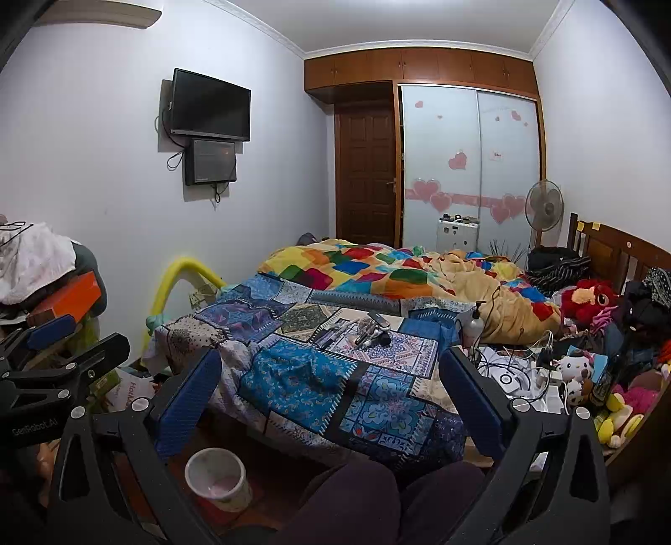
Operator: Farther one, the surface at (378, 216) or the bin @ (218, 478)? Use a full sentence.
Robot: Between the surface at (378, 216) and the bin @ (218, 478), the object deeper in the scene is the surface at (378, 216).
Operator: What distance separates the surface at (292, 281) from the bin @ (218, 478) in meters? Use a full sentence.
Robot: Between the surface at (292, 281) and the bin @ (218, 478), the distance is 0.88 meters.
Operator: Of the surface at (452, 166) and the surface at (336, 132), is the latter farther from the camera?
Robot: Yes
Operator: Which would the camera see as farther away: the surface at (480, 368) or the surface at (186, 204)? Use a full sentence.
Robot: Ranking the surface at (480, 368) and the surface at (186, 204) by depth, the farther comes out as the surface at (186, 204).
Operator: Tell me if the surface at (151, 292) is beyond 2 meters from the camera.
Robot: No
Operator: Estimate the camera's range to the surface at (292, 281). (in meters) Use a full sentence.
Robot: The distance between the lens and the surface at (292, 281) is 1.17 meters.
